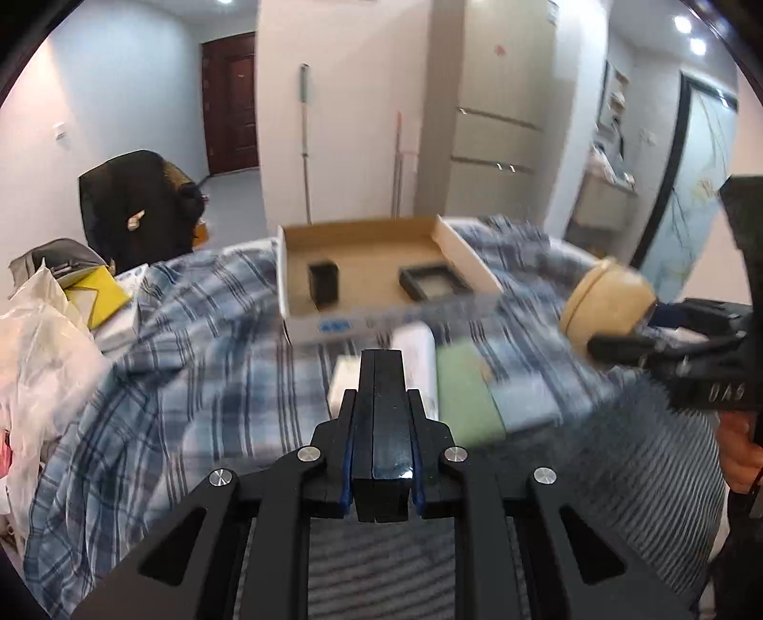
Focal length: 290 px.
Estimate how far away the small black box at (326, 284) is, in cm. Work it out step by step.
Real size ~ 3.2 cm
Opposite edges: (309, 286), (339, 284)
Apparent size = sqrt((339 - 309)**2 + (286 - 284)**2) = 30 px
Depth = focal length * real size / apparent size = 290 * 3.2 / 30 = 30.9 cm
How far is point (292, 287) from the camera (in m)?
0.343
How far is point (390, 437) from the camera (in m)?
0.086
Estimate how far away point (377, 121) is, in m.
1.382
